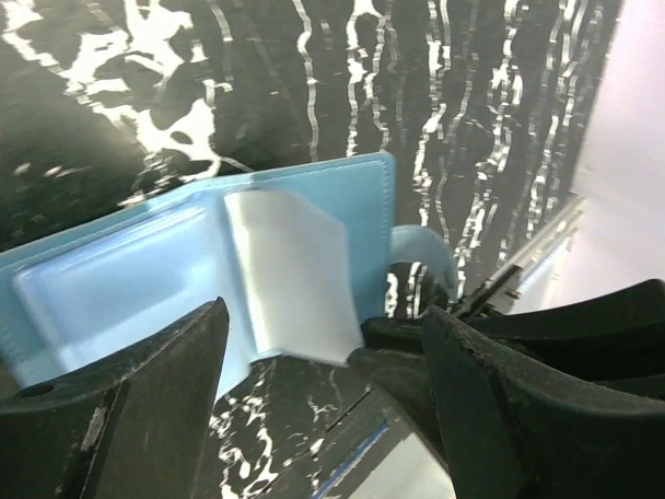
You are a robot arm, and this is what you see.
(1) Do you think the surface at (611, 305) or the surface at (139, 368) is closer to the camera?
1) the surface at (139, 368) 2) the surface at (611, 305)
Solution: 1
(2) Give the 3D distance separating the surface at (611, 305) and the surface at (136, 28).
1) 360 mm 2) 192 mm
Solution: 2
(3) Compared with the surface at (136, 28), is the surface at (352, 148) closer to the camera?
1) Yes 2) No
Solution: 2
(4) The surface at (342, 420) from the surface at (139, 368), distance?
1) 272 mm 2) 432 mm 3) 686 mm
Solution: 1
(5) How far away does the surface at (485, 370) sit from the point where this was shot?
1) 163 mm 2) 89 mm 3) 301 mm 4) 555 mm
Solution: 2
